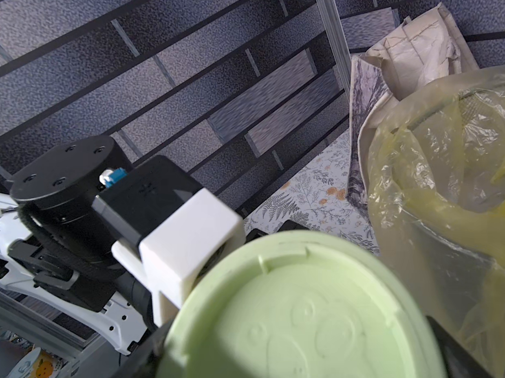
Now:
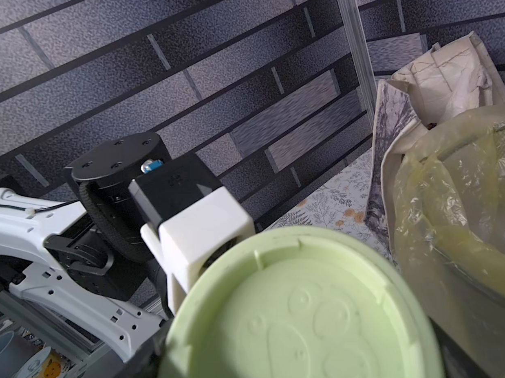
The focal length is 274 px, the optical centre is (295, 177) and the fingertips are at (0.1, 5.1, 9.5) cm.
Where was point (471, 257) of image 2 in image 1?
[436, 215]
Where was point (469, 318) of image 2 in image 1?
[434, 270]
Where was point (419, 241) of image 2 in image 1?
[389, 204]
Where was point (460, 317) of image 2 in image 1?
[428, 271]
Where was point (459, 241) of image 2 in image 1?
[426, 202]
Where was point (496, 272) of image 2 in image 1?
[458, 226]
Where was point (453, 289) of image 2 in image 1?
[420, 245]
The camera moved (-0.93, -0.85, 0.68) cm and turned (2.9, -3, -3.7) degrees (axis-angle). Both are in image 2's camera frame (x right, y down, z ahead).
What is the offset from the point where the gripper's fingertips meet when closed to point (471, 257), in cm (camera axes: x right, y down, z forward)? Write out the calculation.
Match in image 1: (436, 215)
Lens distortion: small
Corrected for the turn = (436, 215) rotated by (-2.9, 3, 3.7) degrees = (453, 240)
Shift in x = 453 - 471 = -18 px
Pixels from centre = 453 - 295 = 158 px
Depth = (focal length * move right - pixels from centre * move ahead) / shift = (274 * (-0.93) - 158 * 0.68) / (-18) = (-254.82 - 107.44) / (-18) = -362.26 / (-18) = 20.1 cm
Right of the camera ≈ 12.9 cm
Down from the camera ≈ 5.5 cm
From the fingertips = (right, down, depth) - fingertips = (12.9, 5.5, 20.1) - (0.1, 5.1, 9.5) = (12.8, 0.4, 10.6) cm
If I closed now, would that point be between the fingertips? no
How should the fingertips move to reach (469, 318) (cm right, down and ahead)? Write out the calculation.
Match in image 1: (434, 270)
Lens distortion: small
Corrected for the turn = (434, 270) rotated by (-2.9, 3, 3.7) degrees = (448, 298)
Shift in x = 448 - 469 = -21 px
Pixels from centre = 448 - 295 = 153 px
Depth = (focal length * move right - pixels from centre * move ahead) / shift = (274 * (-0.93) - 153 * 0.68) / (-21) = (-254.82 - 104.04) / (-21) = -358.86 / (-21) = 17.1 cm
Right of the camera ≈ 10.9 cm
Down from the camera ≈ 8.2 cm
From the fingertips = (right, down, depth) - fingertips = (10.9, 8.2, 17.1) - (0.1, 5.1, 9.5) = (10.8, 3.1, 7.6) cm
If I closed now, would that point be between the fingertips? no
